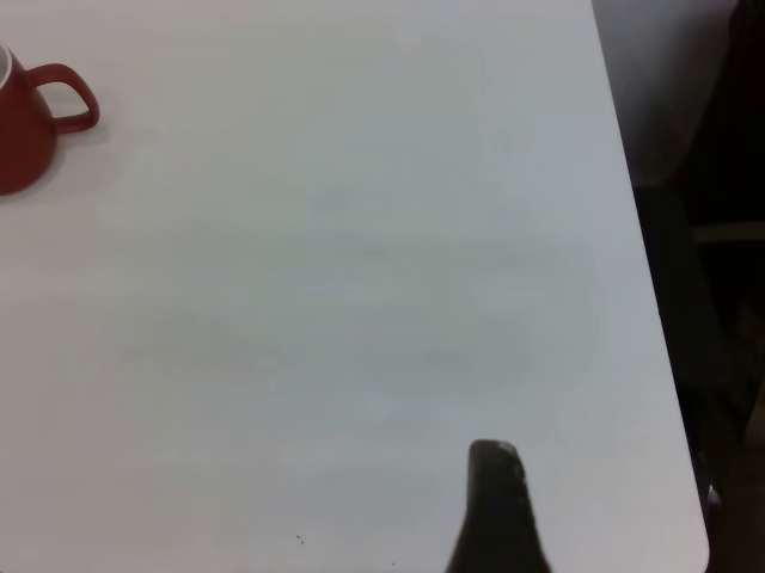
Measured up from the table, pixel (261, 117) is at 0cm.
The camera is 45cm above the table.
